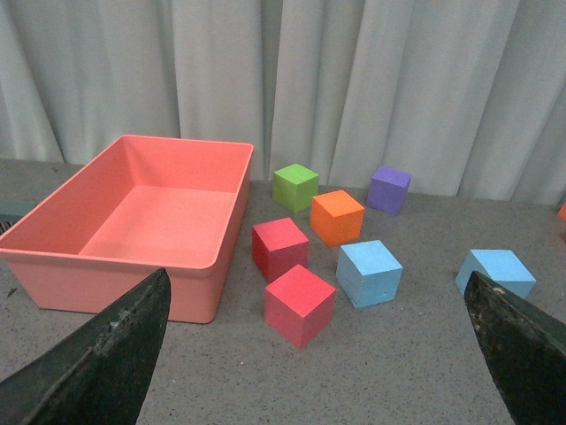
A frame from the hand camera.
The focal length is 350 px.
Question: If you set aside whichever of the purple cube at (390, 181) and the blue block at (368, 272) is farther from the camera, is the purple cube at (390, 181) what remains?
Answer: no

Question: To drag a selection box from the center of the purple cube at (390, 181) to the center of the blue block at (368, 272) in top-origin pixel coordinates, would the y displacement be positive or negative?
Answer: positive

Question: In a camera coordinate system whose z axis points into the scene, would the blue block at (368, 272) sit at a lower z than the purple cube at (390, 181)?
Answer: yes

